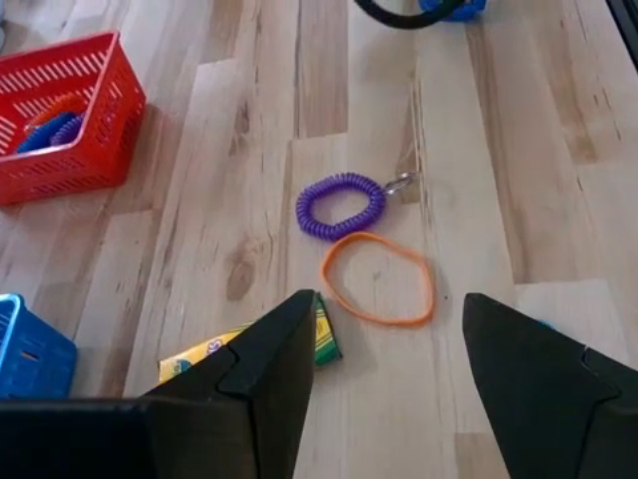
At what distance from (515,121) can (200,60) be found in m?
0.268

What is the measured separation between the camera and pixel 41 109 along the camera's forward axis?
391 mm

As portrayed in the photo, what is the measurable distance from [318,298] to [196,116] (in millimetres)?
196

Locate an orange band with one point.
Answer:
(376, 278)

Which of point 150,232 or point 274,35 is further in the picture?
point 274,35

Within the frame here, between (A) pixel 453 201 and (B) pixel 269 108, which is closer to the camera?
(A) pixel 453 201

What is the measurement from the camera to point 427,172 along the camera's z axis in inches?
10.28

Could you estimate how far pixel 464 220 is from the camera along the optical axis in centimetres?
23.9

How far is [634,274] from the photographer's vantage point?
199 mm

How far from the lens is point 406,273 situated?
0.235m

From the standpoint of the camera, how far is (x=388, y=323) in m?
0.225

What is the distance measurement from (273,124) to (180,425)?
0.969ft

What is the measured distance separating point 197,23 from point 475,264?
13.56 inches

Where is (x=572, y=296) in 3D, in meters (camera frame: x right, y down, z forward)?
(0.126, 0.028, 0.203)

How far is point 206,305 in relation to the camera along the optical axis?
0.263m

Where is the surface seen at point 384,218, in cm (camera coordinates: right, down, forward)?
(4.0, -1.2, 25.5)

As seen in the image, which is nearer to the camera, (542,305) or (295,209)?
(542,305)

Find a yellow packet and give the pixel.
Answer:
(201, 354)

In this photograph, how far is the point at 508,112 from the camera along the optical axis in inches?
10.39
